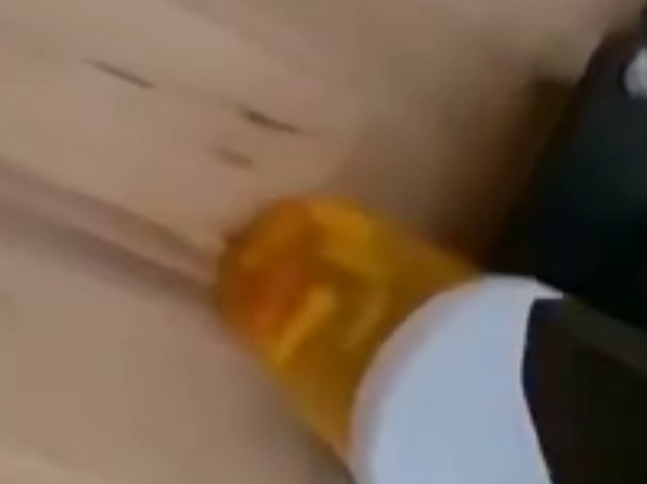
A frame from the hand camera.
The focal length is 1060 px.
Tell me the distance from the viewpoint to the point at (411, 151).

approx. 22.8 centimetres

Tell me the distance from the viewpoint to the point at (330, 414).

approx. 17.7 centimetres

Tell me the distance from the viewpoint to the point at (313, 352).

approx. 18.2 centimetres

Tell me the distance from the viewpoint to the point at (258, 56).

approx. 20.3 centimetres

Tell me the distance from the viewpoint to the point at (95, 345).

approx. 20.6 centimetres

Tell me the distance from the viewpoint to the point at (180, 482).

approx. 22.7 centimetres

